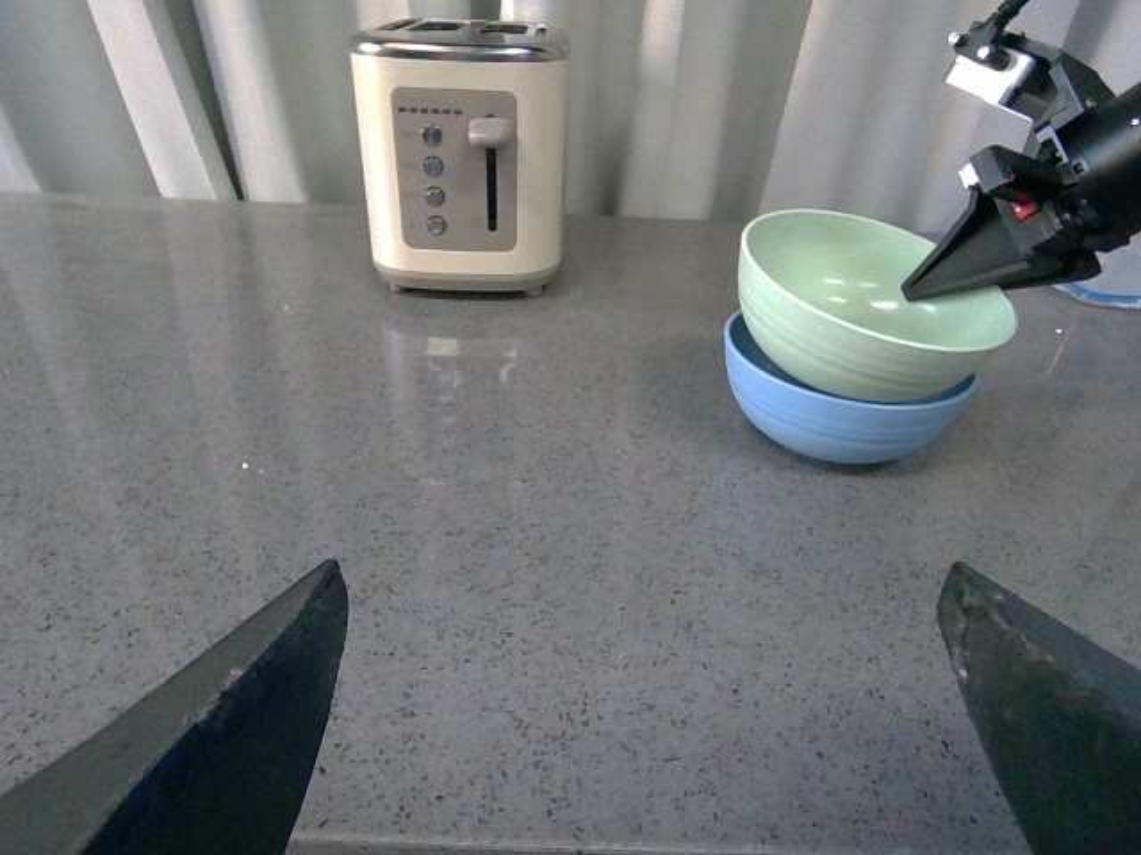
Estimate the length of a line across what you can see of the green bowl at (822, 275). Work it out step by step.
Physical size ≈ 12.3 cm
Edges: (738, 274), (997, 348)
Apparent size = √((997 - 738)² + (348 - 274)²) = 269 px
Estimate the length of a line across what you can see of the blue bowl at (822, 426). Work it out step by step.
Physical size ≈ 10.9 cm
Edges: (728, 372), (944, 430)
Apparent size = √((944 - 728)² + (430 - 372)²) = 224 px
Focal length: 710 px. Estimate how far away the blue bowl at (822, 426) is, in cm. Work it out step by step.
Depth = focal length × physical size / apparent size = 710 × 10.9 / 224 = 34.5 cm
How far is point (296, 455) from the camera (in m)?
0.378
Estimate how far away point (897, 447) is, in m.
0.352
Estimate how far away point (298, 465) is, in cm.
37.0
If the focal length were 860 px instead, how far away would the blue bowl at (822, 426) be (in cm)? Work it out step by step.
Depth = focal length × physical size / apparent size = 860 × 10.9 / 224 = 41.8 cm
